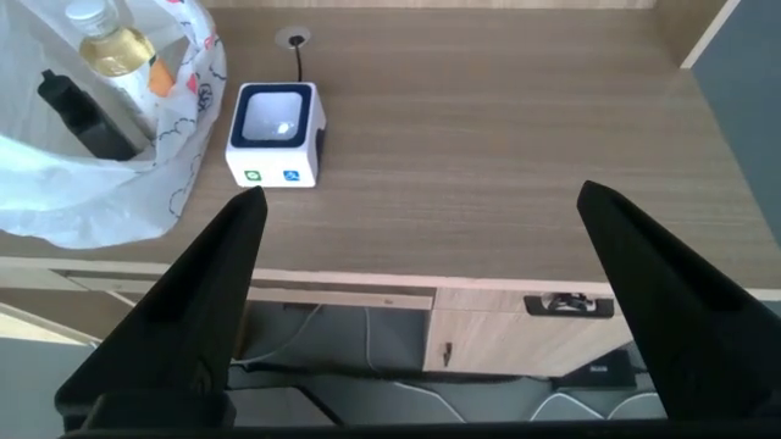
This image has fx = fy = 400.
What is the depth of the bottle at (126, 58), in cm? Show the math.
Physical size ≈ 6.2 cm
Edge pixels: (101, 79), (148, 41)
Size in the image = √((148 − 101)² + (79 − 41)²) = 60 px
Distance from the camera = focal length × physical size ÷ size in the image = 400 × 6.2 ÷ 60 = 41.3 cm
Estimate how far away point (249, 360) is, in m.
1.034
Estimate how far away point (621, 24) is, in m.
0.616
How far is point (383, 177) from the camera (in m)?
0.473
